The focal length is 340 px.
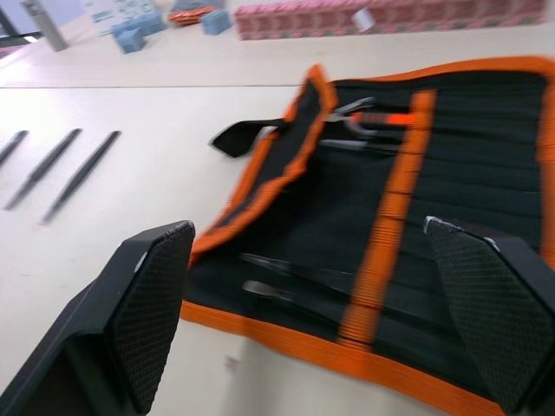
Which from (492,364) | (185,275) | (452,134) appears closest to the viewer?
(492,364)

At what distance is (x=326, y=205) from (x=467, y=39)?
198mm

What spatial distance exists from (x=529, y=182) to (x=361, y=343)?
9.9 centimetres

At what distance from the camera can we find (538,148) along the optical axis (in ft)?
0.500

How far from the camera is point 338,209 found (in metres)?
0.155

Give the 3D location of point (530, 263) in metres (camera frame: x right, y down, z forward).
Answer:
(0.049, 0.011, 0.066)

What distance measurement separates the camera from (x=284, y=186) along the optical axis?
0.166 m

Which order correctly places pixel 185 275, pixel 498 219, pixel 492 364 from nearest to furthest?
pixel 492 364
pixel 185 275
pixel 498 219

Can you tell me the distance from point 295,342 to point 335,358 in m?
0.015

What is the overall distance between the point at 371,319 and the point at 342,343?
0.013 meters

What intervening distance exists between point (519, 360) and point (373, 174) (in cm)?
11.1

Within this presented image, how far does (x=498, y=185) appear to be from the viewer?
0.143 m

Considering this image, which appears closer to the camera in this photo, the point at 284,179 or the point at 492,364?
the point at 492,364

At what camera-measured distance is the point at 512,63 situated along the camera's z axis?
195mm

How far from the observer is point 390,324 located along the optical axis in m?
0.112

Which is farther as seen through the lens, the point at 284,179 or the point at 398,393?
the point at 284,179

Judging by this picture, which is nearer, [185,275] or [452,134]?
[185,275]

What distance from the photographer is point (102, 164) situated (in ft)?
0.828

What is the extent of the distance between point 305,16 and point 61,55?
414 mm

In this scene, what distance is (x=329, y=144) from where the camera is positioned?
0.191m

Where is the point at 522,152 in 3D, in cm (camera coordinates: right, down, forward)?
(11.0, -2.4, 15.3)

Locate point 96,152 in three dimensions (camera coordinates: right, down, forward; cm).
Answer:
(-14.4, -4.2, 26.6)

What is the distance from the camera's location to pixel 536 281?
0.062 metres
